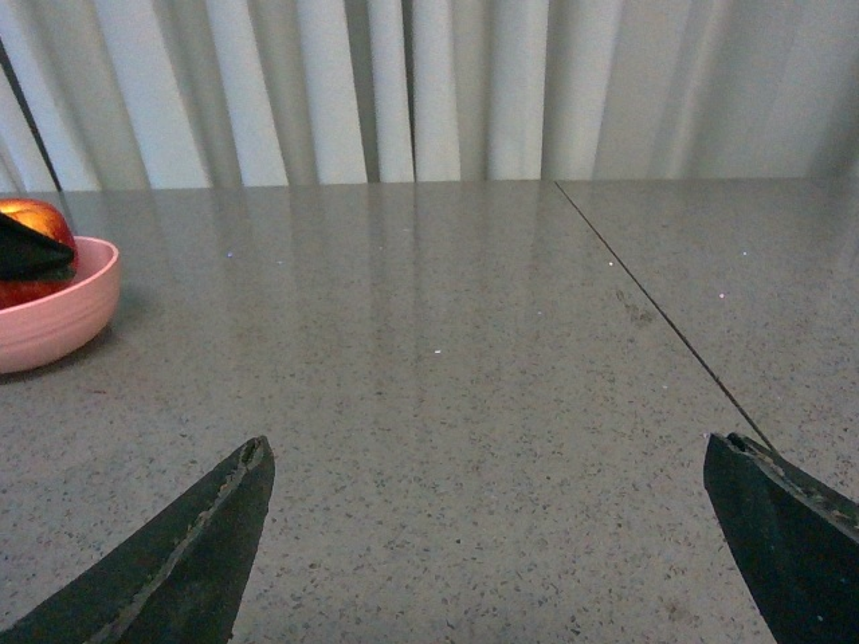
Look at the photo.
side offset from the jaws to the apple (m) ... left 0.262
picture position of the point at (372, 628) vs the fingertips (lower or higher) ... lower
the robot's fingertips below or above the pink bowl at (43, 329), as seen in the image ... below
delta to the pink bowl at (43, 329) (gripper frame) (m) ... left 0.236, down 0.087 and forward 0.193
